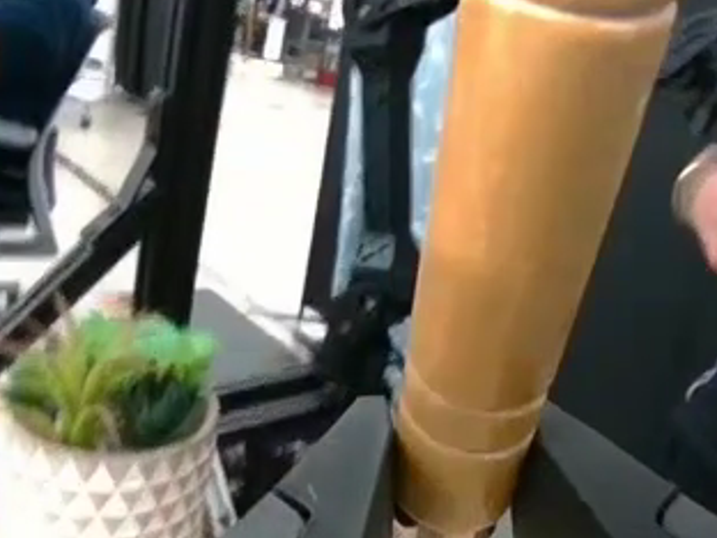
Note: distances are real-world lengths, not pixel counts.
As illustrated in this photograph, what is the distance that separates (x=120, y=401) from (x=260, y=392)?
1.093 ft

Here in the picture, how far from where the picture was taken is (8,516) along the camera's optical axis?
1.466 feet

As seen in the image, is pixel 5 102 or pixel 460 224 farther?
pixel 5 102

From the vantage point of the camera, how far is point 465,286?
0.244 ft

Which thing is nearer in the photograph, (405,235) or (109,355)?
(109,355)

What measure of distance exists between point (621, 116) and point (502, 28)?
0.013 metres

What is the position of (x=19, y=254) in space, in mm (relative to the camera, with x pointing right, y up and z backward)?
(-1051, 43, -2337)

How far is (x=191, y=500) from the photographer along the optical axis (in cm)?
47.3

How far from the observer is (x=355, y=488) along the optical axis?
0.075m

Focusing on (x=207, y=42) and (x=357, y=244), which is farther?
(x=357, y=244)

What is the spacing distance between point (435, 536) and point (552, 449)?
0.021m

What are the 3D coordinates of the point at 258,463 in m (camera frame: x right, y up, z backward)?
(-0.098, -0.191, -0.723)

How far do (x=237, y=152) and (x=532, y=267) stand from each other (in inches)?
155.37

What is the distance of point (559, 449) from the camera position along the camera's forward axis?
8.4 cm

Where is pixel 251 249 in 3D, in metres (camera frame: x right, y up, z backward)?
(-0.474, 0.082, -3.347)

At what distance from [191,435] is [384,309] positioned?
0.333m

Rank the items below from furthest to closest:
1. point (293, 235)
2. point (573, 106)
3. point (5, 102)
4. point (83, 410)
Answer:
1. point (293, 235)
2. point (5, 102)
3. point (83, 410)
4. point (573, 106)

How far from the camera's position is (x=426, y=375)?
0.083 metres

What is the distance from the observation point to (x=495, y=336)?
0.076m

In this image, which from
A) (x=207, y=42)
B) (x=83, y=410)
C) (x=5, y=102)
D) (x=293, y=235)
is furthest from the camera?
(x=293, y=235)

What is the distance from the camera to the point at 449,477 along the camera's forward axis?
0.089m

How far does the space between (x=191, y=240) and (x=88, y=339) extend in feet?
0.388

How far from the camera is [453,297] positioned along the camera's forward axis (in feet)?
0.249
